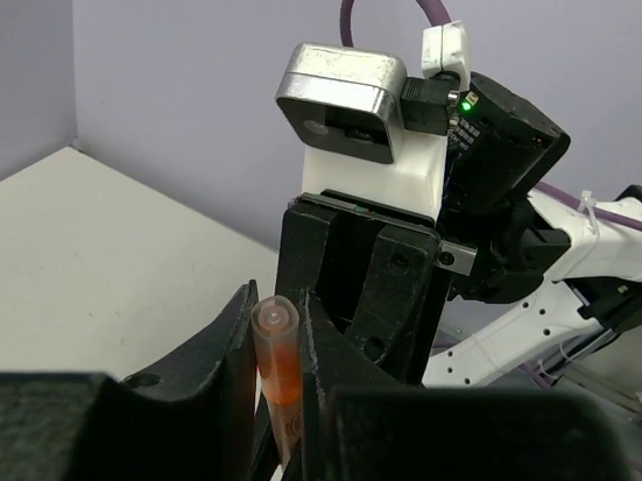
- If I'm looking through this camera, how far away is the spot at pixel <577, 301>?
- Roughly 18.6 in.
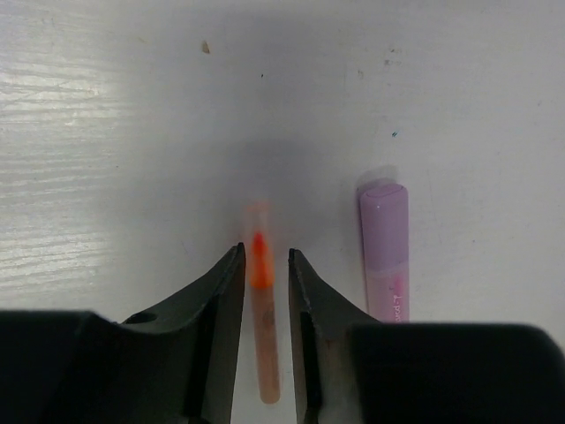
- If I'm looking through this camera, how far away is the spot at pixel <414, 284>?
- Roughly 8.1 in.
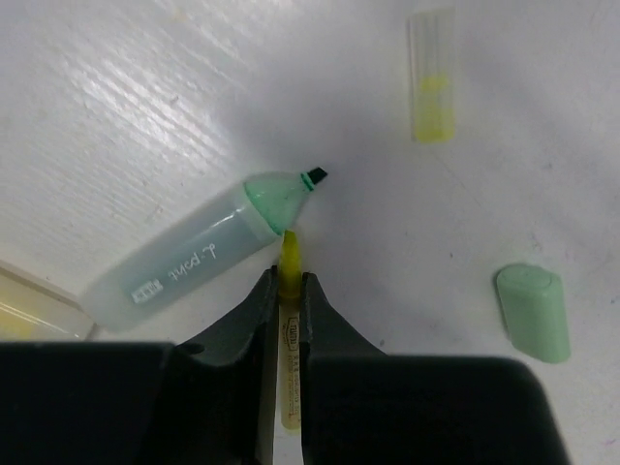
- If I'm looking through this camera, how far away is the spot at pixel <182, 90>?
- Roughly 4.8 in.
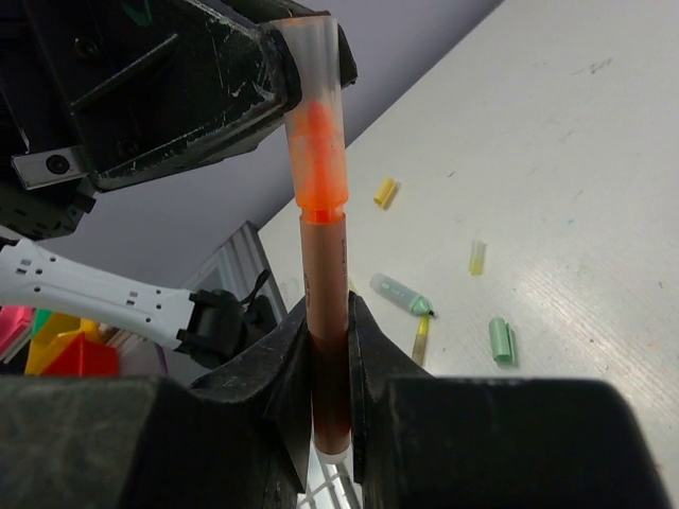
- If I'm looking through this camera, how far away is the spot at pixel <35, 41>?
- Roughly 4.6 in.
